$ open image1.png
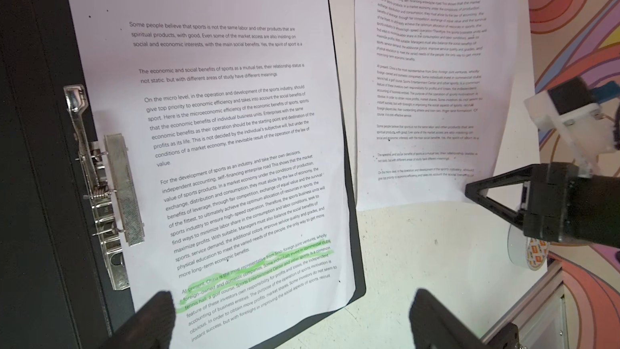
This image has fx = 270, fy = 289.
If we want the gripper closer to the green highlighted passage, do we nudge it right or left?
Left
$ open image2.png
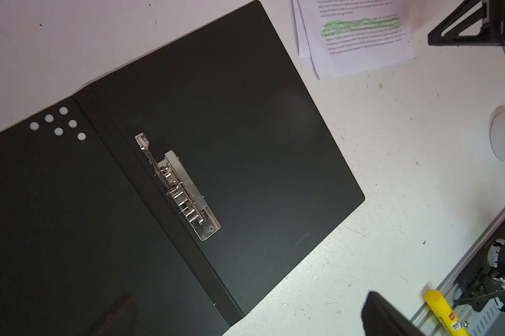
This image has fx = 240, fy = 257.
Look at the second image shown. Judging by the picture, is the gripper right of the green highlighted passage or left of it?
Left
